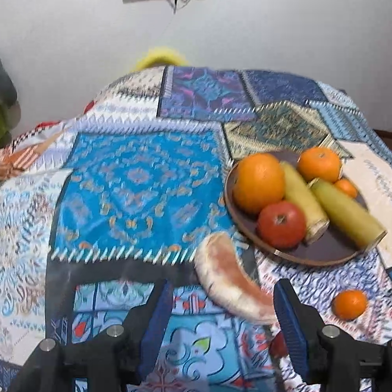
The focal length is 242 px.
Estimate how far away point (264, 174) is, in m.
0.24
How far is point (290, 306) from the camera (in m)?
0.09
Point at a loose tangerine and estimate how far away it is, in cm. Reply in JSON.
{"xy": [349, 304], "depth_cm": 19.9}
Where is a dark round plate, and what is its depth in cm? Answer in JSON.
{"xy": [334, 246], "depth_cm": 26.0}
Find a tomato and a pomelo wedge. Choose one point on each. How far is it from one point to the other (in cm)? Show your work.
Tomato: at (281, 223), depth ≈ 22.3 cm
Pomelo wedge: at (228, 280), depth ≈ 21.1 cm
Gap in the image plane ≈ 7.2 cm
Depth gap = 22.3 − 21.1 = 1.2 cm
Distance = √(gap in the image plane² + depth gap²) = √(7.2² + 1.2²) = 7.3 cm
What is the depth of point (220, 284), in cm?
20.7
